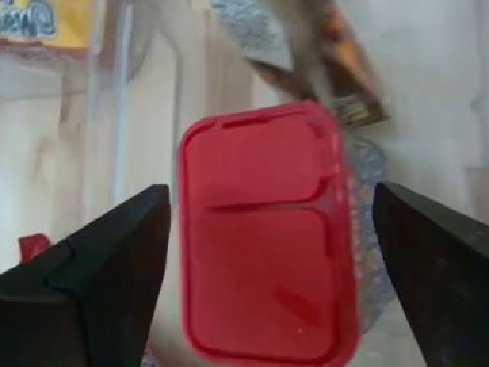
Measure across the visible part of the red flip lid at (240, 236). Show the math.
Physical size ≈ 4.5 cm
Edges: (179, 238), (351, 233)
Apparent size = sqrt((351 - 179)^2 + (238 - 233)^2) = 172 px
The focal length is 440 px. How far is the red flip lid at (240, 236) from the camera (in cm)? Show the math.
Depth = focal length * physical size / apparent size = 440 * 4.5 / 172 = 11.5 cm
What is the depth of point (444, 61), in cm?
17.9
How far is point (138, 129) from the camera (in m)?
0.246
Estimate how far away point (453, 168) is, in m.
0.172
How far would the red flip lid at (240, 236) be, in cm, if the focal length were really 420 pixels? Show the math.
Depth = focal length * physical size / apparent size = 420 * 4.5 / 172 = 11.0 cm
